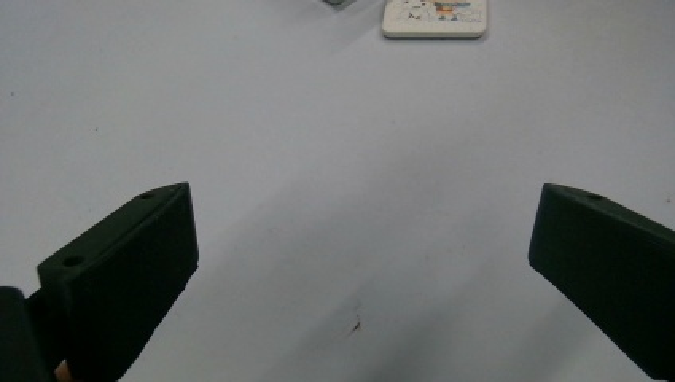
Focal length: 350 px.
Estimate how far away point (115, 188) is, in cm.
18.2
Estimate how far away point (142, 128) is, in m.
0.199
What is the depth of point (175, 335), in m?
0.142
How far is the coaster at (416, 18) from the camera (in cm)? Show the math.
Actual size ≈ 5.6 cm
Opposite edges: (384, 19), (486, 19)
Apparent size = 486 - 384 = 102 px
Distance = focal length · actual size / apparent size = 350 · 5.6 / 102 = 19.2 cm
